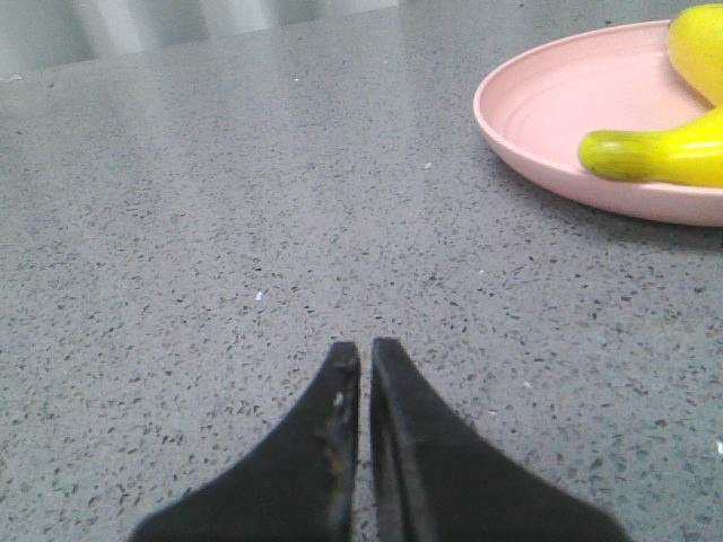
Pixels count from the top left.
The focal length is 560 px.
Q: lateral offset of the banana at pixel x=655, y=154 from the end effector's fingertips. Measure in centimetres. No need to be exact. Answer: For the banana at pixel x=655, y=154: 10 centimeters to the right.
Figure out whether the plate at pixel x=532, y=123 lies left or right of the hand. Answer: The plate at pixel x=532, y=123? right.
in my own camera frame should I move up or down so I'm pointing straight at the banana at pixel x=655, y=154 Answer: Nudge it up.
For this image, determine the depth of the plate at pixel x=532, y=123. Measure in centimetres. No need to be exact. Answer: It's 30 centimeters away.
Distance the end effector must still advance to draw even with the banana at pixel x=655, y=154 (centimetres)? No need to be exact. Answer: Roughly 9 centimeters ahead of the tips.
